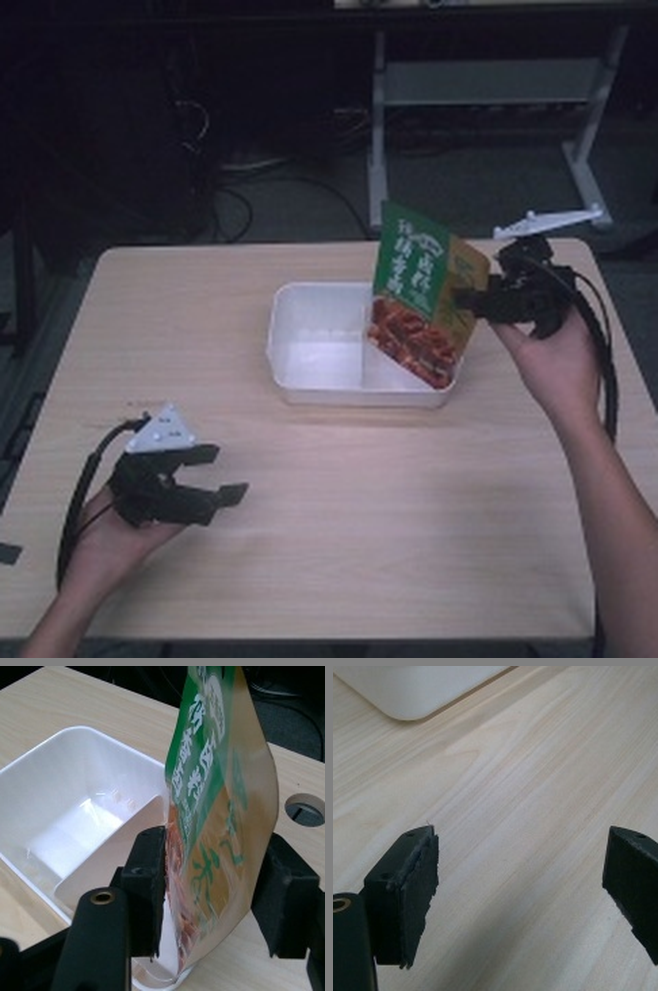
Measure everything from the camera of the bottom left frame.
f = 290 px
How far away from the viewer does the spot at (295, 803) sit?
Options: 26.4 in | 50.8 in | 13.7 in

13.7 in

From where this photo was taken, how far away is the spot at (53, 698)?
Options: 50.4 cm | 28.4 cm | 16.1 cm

50.4 cm

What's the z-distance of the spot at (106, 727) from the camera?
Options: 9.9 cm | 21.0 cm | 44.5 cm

44.5 cm

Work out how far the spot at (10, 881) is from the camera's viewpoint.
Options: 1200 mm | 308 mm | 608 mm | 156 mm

308 mm

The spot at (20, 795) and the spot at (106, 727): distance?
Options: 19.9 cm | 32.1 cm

19.9 cm

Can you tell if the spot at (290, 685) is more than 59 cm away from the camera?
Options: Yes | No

Yes

